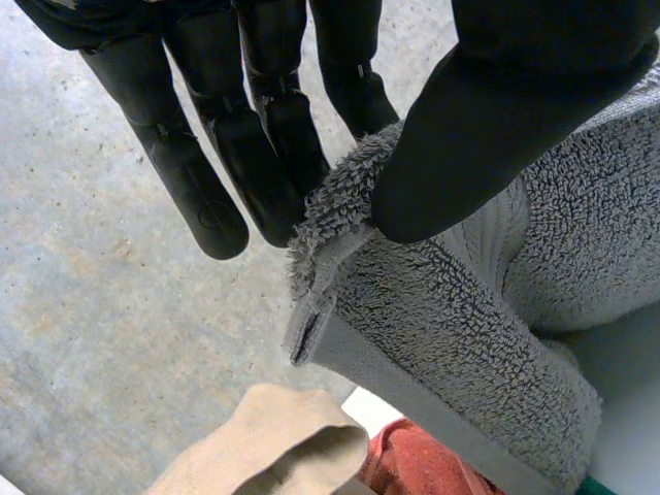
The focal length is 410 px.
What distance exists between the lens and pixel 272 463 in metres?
0.210

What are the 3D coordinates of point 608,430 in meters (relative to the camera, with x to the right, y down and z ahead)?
(0.177, 0.114, 0.255)

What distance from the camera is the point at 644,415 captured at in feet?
0.808

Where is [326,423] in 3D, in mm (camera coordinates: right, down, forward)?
(-2, 92, 216)

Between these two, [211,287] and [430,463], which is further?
[211,287]

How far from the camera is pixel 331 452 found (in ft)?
0.726

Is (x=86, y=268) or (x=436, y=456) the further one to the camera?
(x=86, y=268)

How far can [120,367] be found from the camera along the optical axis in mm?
585

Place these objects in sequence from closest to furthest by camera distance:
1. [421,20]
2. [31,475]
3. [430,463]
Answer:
1. [430,463]
2. [31,475]
3. [421,20]

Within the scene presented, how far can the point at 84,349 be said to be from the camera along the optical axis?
0.578m

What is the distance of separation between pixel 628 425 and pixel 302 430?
20.3 centimetres

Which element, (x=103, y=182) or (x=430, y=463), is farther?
(x=103, y=182)

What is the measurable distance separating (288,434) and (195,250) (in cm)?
44.8

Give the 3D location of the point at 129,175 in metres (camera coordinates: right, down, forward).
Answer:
(-0.304, -0.113, 0.607)

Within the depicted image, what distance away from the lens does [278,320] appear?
0.635m

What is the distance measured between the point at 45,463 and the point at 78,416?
2.85 inches

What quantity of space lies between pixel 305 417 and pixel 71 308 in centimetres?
50.1

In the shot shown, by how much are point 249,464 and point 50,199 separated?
1.803ft

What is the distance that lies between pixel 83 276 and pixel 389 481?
1.705 feet

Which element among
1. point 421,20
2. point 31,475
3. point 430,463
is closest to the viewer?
point 430,463

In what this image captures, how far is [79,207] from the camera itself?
590 mm

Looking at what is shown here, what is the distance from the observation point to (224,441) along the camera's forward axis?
249 millimetres

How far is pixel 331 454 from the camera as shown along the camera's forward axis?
22.0cm
